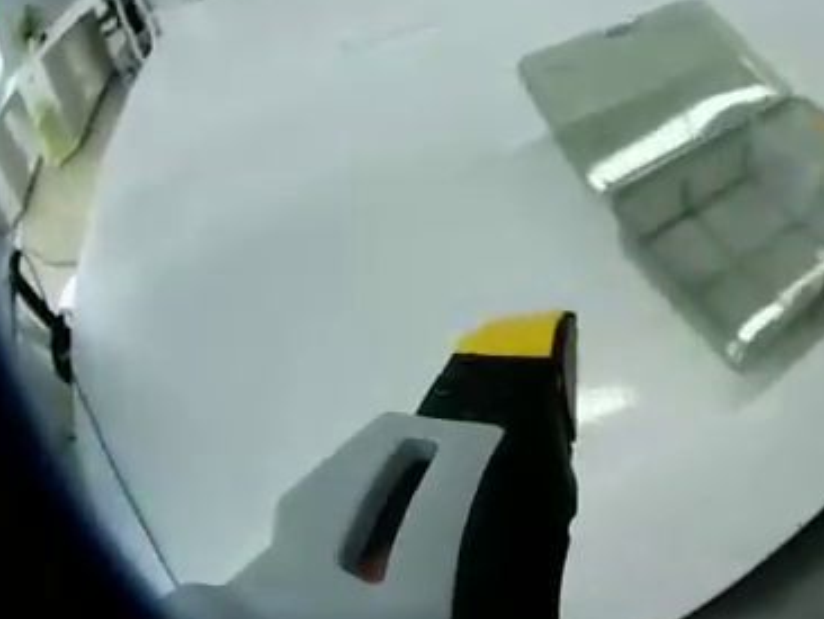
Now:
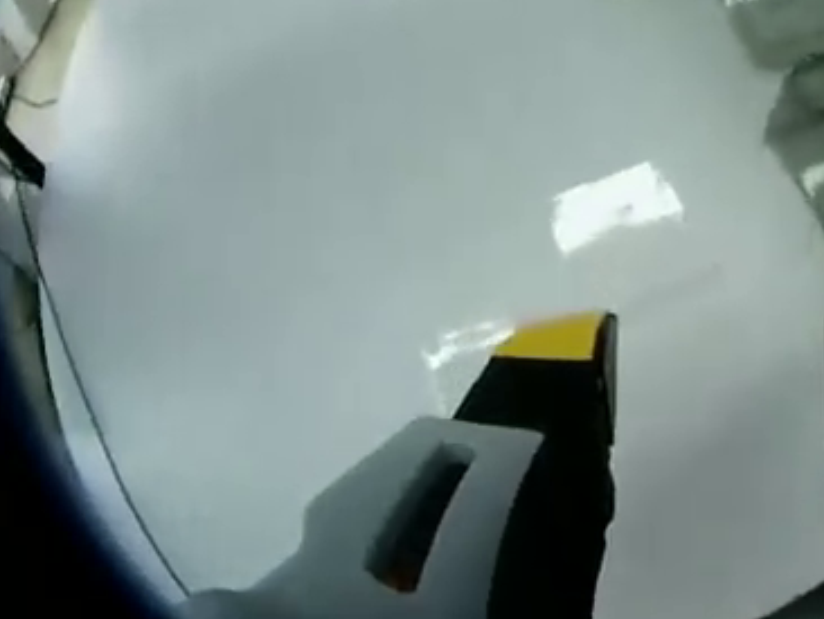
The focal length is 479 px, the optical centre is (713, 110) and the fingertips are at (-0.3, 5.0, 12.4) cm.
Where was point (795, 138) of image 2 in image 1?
[645, 248]
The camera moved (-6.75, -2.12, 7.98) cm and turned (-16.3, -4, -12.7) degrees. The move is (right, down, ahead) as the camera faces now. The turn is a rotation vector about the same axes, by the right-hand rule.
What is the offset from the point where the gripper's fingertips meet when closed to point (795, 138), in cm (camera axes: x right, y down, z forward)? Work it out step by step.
Match in image 1: (645, 248)
Lens distortion: small
With the camera's turn undone = (645, 248) rotated by (16.3, 4, 12.7) degrees = (668, 95)
Parallax in x = 668 - 795 = -127 px
Pixels from centre = 668 - 713 = -45 px
Depth = (focal length * move right - pixels from centre * move ahead) / parallax = (479 * (-6.75) - (-45) * 7.98) / (-127) = (-3233.25 - (-359.1)) / (-127) = -2874.15 / (-127) = 22.6 cm
Right of the camera = (x - centre x) * depth / focal length = (795 - 713) * 22.6 / 479 = 3.9 cm
Down from the camera = (y - centre y) * depth / focal length = (138 - 110) * 22.6 / 479 = 1.3 cm
Offset = (right, down, depth) - fingertips = (3.9, 1.3, 22.6) - (-0.3, 5.0, 12.4) = (4.2, -3.7, 10.2) cm
Between the fingers? no
